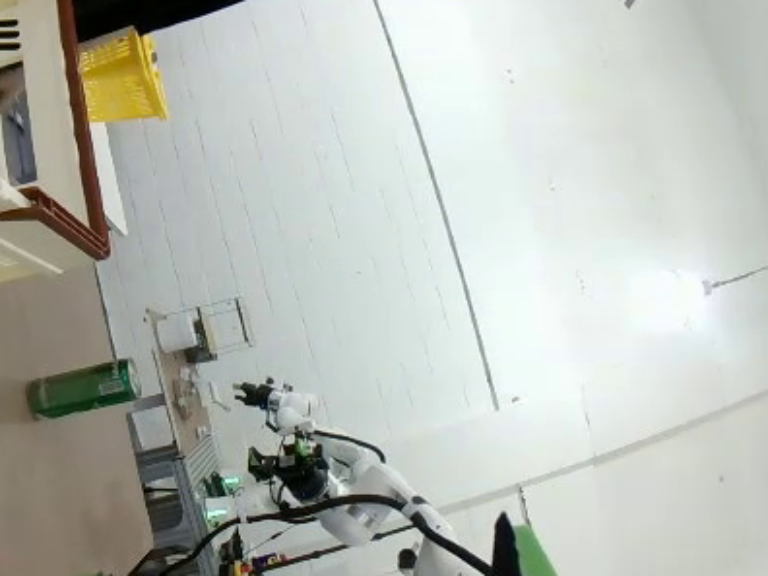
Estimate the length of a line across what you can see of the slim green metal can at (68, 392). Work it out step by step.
True span ≈ 13.1 cm
Opposite edges: (27, 401), (136, 378)
Span in the image = √((136 − 27)² + (401 − 378)²) = 111 px
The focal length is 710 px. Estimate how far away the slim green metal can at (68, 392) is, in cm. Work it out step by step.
Depth = focal length × true span ÷ span in the image = 710 × 13.1 ÷ 111 = 83.8 cm
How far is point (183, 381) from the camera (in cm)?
295.5
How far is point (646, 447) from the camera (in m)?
3.997
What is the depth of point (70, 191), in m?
0.482
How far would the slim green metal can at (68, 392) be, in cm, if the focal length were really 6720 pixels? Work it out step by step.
Depth = focal length × true span ÷ span in the image = 6720 × 13.1 ÷ 111 = 793.1 cm
